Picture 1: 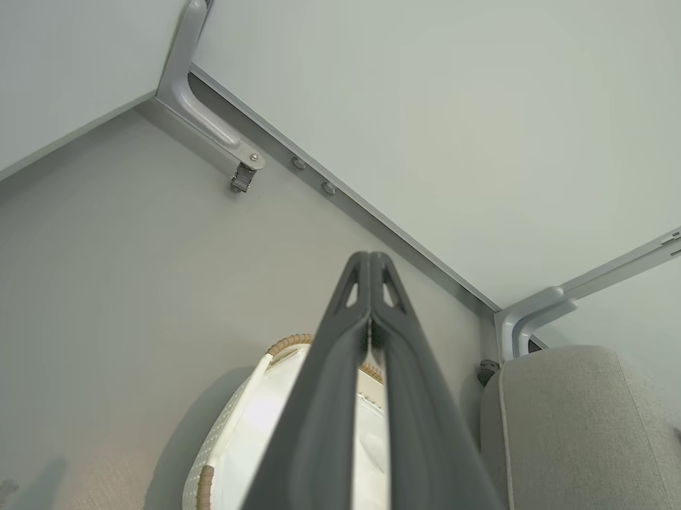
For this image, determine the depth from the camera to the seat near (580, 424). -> about 0.510 m
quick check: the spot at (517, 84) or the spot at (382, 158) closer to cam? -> the spot at (517, 84)
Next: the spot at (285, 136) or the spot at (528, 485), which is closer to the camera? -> the spot at (528, 485)
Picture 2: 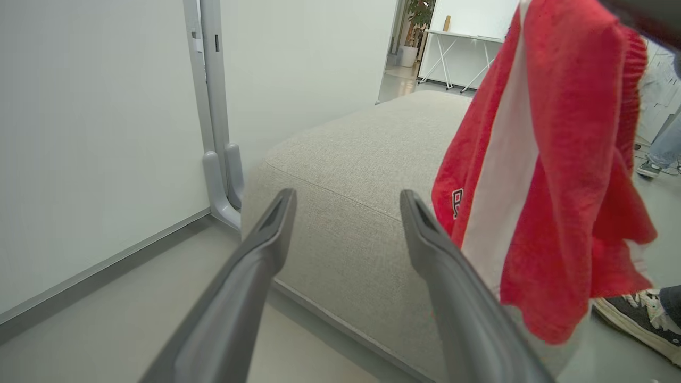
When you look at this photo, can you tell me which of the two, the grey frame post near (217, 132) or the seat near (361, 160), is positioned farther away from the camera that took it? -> the grey frame post
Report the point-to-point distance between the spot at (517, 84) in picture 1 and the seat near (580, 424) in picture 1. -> about 0.552 m
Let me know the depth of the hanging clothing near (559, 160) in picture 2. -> about 0.119 m
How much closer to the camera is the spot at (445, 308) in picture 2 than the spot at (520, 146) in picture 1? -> 0.540 m
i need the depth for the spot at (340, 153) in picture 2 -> about 0.439 m
